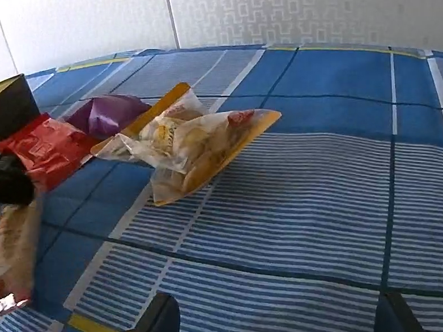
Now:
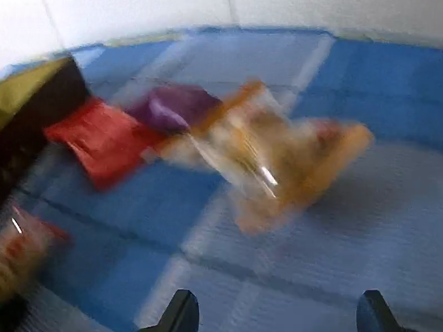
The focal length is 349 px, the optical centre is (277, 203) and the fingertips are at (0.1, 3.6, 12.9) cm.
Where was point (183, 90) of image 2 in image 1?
[118, 98]
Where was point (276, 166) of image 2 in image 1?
[192, 150]
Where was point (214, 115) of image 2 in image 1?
[146, 119]
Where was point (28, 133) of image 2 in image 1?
out of view
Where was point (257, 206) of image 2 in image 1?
[172, 186]
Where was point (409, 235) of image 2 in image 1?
[325, 208]
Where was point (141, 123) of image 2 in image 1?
[81, 131]
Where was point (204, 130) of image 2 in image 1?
[135, 132]
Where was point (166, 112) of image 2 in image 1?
[102, 118]
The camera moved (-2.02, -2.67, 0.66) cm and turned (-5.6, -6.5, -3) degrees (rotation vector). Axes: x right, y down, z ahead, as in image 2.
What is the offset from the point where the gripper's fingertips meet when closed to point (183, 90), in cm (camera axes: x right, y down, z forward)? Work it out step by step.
Match in image 1: (118, 98)
Lens distortion: too large to triangulate
Estimated depth ≈ 22.8 cm
Right of the camera ≈ -6.5 cm
Down from the camera ≈ -7.9 cm
From the fingertips = (right, down, depth) − fingertips = (-6.5, -7.9, 22.8) − (0.1, 3.6, 12.9) = (-6.6, -11.5, 9.9) cm
Would closing now pinch that exact spot? no
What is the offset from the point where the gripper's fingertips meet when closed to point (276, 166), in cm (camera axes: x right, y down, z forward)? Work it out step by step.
Match in image 1: (192, 150)
Lens distortion: small
Without the rotation = (192, 150) rotated by (5.6, 6.5, 3) degrees = (235, 113)
Shift in y = 113 − 166 = -53 px
Pixels from centre = 113 − 203 = -90 px
Depth = (focal length × move down − pixels from centre × move ahead) / shift = (349 × (-2.67) − (-90) × 0.66) / (-53) = (-931.83 − (-59.4)) / (-53) = -872.43 / (-53) = 16.5 cm
Right of the camera = (x − centre x) × depth / focal length = (276 − 277) × 16.5 / 349 = 0.0 cm
Down from the camera = (y − centre y) × depth / focal length = (166 − 203) × 16.5 / 349 = -1.7 cm
From the fingertips = (right, down, depth) − fingertips = (0.0, -1.7, 16.5) − (0.1, 3.6, 12.9) = (-0.1, -5.3, 3.6) cm
Would closing now pinch that exact spot? no
